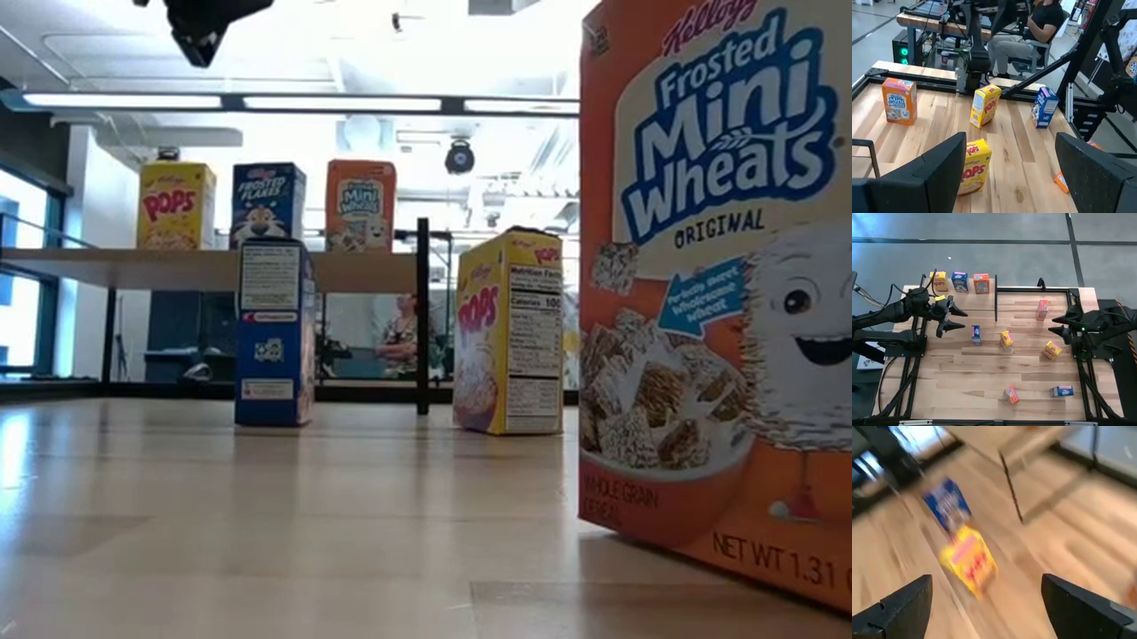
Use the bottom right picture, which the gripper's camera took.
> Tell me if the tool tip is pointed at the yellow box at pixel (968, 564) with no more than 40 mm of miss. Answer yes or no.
no
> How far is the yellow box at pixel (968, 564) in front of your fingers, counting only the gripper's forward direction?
222 mm
